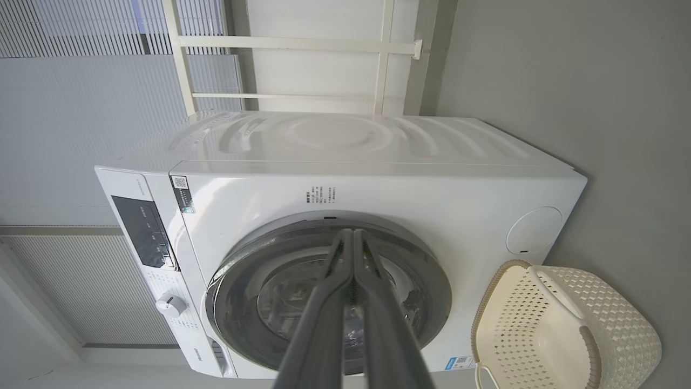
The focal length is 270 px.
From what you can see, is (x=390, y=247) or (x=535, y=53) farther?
(x=535, y=53)

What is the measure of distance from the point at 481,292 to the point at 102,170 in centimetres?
70.7

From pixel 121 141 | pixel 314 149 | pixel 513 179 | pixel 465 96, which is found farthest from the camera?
pixel 121 141

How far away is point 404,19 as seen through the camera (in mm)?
1055

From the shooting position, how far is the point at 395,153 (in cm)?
47.9

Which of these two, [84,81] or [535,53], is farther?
[84,81]

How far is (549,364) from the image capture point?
50.5 cm

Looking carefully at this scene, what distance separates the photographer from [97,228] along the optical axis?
1390 mm

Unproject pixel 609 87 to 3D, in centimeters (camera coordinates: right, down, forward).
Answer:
(41.1, -16.6, 39.4)

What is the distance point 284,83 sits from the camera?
112.5cm

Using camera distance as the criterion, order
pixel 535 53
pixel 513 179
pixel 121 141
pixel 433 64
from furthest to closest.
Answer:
pixel 121 141 → pixel 433 64 → pixel 535 53 → pixel 513 179

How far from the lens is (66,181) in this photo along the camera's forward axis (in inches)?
49.35

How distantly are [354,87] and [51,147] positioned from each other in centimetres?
144.8

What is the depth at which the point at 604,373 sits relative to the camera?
10.97 inches

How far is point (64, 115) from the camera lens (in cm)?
110.9

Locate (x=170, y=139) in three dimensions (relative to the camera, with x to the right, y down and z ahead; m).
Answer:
(-0.341, -0.106, 0.505)

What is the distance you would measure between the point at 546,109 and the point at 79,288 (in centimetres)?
243.1

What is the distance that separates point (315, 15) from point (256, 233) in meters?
0.963

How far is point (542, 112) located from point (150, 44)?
1.336m

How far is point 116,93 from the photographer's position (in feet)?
3.548

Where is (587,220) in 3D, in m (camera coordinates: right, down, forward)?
(0.409, 0.045, 0.436)

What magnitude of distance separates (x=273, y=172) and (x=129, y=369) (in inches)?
89.95
